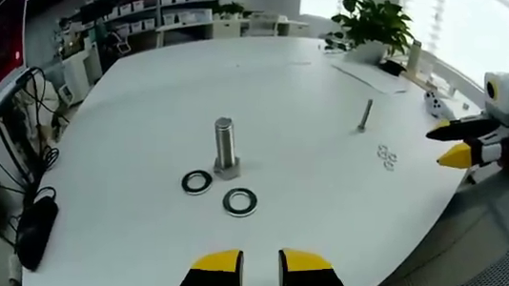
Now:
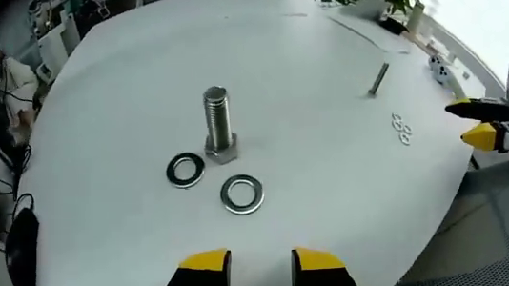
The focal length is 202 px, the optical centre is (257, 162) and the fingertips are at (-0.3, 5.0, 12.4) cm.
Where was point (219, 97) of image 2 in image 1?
[226, 124]
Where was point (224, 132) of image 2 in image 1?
[228, 153]
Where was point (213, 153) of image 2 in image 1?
[220, 170]
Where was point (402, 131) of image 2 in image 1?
[387, 158]
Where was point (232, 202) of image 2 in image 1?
[231, 208]
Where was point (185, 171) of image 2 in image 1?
[196, 182]
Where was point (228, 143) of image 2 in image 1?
[231, 163]
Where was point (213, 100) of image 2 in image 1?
[222, 126]
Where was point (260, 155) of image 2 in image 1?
[258, 174]
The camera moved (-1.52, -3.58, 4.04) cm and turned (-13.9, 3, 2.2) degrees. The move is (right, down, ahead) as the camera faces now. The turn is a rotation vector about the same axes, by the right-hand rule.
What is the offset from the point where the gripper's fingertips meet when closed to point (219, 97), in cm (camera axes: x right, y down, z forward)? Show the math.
Match in image 1: (226, 124)
Lens distortion: too large to triangulate
Estimated depth ≈ 13.6 cm
Right of the camera ≈ -2.7 cm
Down from the camera ≈ -4.5 cm
From the fingertips = (right, down, depth) - fingertips = (-2.7, -4.5, 13.6) - (-0.3, 5.0, 12.4) = (-2.4, -9.5, 1.2) cm
Between the fingers? no
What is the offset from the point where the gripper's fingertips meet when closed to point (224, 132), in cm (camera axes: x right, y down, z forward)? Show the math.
Match in image 1: (228, 153)
Lens distortion: small
With the camera's turn undone = (228, 153) rotated by (13.9, -3, -2.2) degrees = (214, 103)
Parallax in y = 103 - 132 = -29 px
Pixels from centre = 103 - 162 = -59 px
Depth = (focal length · move down - pixels from centre · move ahead) / parallax = (202 · (-3.58) - (-59) · 4.04) / (-29) = (-723.16 - (-238.36)) / (-29) = -484.8 / (-29) = 16.7 cm
Right of the camera = (x - centre x) · depth / focal length = (224 - 257) · 16.7 / 202 = -2.7 cm
Down from the camera = (y - centre y) · depth / focal length = (132 - 162) · 16.7 / 202 = -2.5 cm
From the fingertips = (right, down, depth) - fingertips = (-2.7, -2.5, 16.7) - (-0.3, 5.0, 12.4) = (-2.4, -7.5, 4.3) cm
Between the fingers? no
